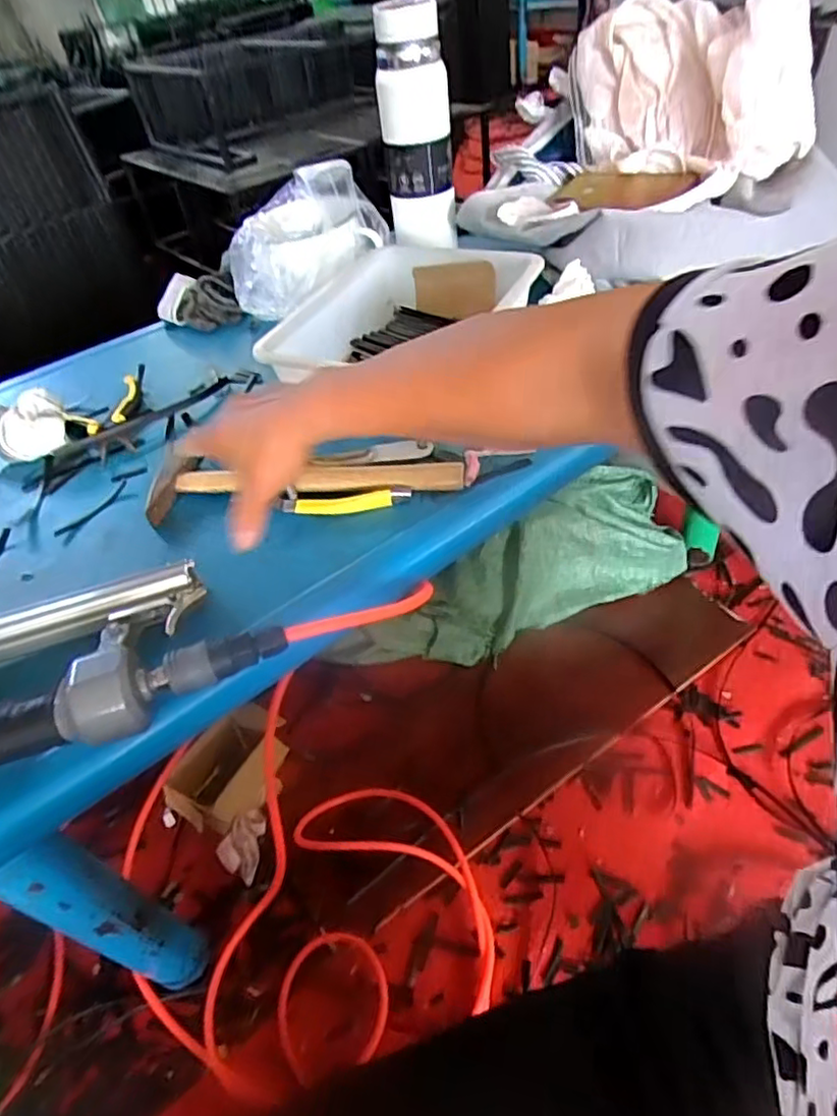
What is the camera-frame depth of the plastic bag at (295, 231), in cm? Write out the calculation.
Opposite edges: (236, 300), (371, 202)
Real span across the view ~ 21.0 cm
Span in pixels = sqrt((371 - 236)**2 + (300 - 202)**2) = 167 px
Focal length ~ 650 px
Depth = focal length * real span / span in pixels = 650 * 21.0 / 167 = 81.7 cm
